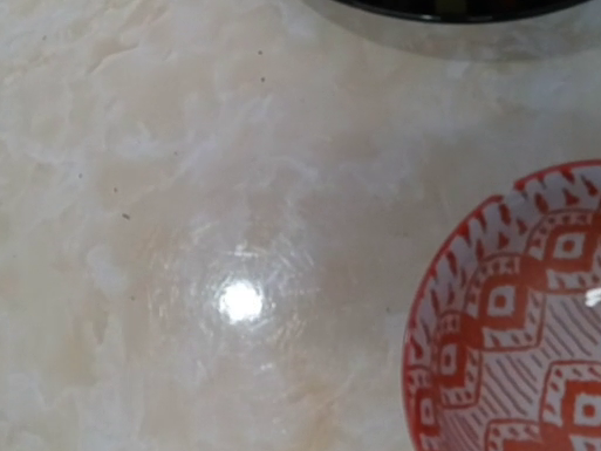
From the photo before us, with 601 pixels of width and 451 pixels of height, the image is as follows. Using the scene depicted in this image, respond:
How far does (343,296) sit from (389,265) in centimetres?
2.1

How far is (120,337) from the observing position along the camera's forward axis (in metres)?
0.24

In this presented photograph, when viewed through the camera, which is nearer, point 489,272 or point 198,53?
point 489,272

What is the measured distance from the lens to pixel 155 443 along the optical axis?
224 mm

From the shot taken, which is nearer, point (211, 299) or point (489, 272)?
point (489, 272)

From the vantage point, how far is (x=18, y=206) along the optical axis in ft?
0.86

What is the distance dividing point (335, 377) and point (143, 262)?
0.09m

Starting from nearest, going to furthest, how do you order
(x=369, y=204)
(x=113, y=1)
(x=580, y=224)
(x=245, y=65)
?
(x=580, y=224) < (x=369, y=204) < (x=245, y=65) < (x=113, y=1)

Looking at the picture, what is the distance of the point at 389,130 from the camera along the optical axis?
237mm

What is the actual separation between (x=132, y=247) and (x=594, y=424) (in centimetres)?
19.0

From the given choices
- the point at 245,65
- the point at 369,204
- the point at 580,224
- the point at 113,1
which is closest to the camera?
the point at 580,224

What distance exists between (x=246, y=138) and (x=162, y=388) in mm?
108

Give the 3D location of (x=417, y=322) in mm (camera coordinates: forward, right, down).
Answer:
(162, 32, 27)

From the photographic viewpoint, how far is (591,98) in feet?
0.73

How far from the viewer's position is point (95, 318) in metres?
0.24

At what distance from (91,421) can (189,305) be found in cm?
6.4

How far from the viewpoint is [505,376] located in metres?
0.19

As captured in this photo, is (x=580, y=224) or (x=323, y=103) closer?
(x=580, y=224)

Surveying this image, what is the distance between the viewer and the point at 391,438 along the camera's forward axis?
0.21m

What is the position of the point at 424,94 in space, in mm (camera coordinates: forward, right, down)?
(238, 51, -53)

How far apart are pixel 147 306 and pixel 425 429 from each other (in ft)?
0.42

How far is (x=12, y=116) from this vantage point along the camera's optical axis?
0.28 meters

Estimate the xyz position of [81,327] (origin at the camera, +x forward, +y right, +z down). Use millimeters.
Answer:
(243, -93, 44)
